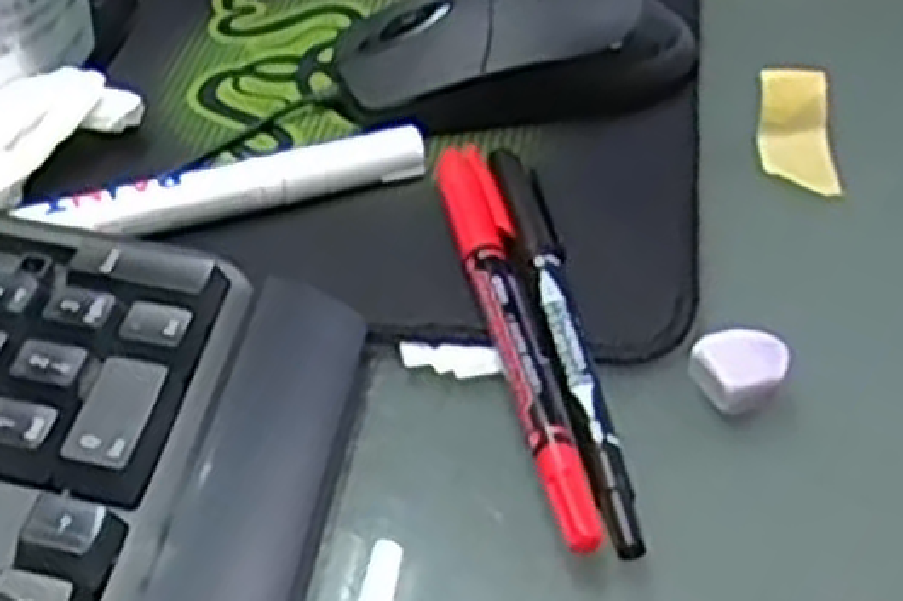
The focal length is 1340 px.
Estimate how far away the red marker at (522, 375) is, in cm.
33.5
